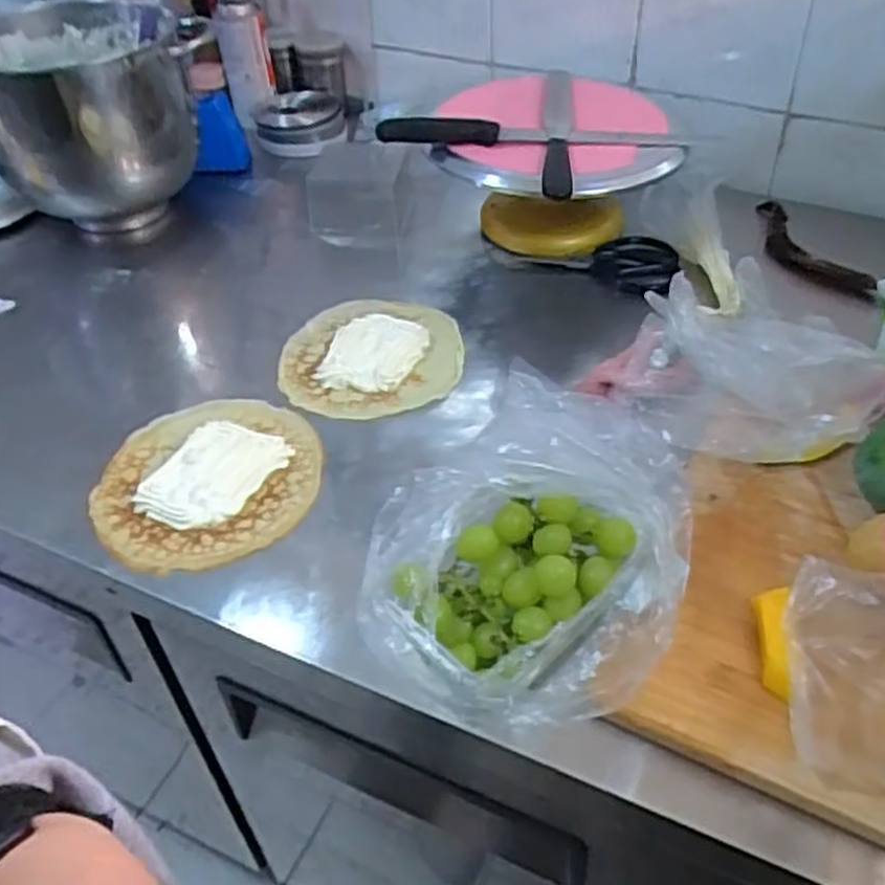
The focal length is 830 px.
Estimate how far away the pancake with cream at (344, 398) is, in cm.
79.9
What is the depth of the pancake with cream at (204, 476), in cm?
67.4
